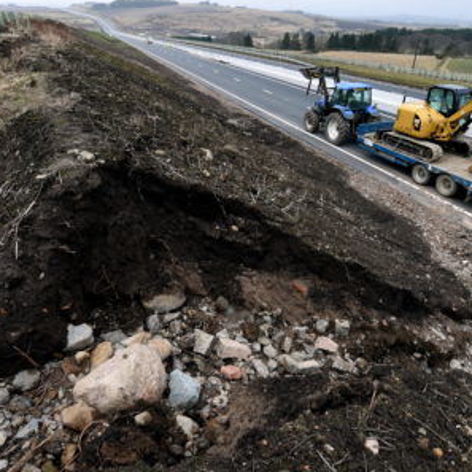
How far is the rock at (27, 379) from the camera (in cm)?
363.1
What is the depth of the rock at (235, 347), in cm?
431.2
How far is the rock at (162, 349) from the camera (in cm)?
414.8
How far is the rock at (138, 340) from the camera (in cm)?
417.8
